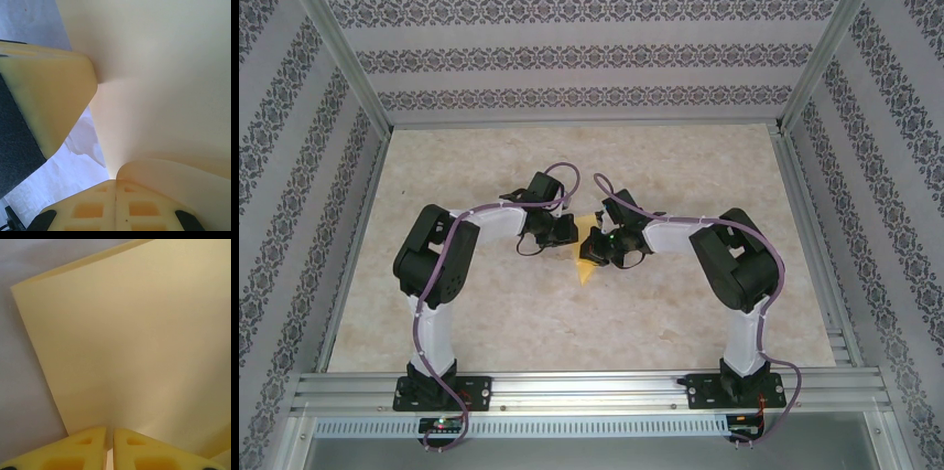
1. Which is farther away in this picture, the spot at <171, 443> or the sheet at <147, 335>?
spot at <171, 443>
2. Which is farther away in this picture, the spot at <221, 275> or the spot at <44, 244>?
spot at <221, 275>
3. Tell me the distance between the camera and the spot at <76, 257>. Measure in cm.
7.5
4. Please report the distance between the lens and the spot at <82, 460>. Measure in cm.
7.1
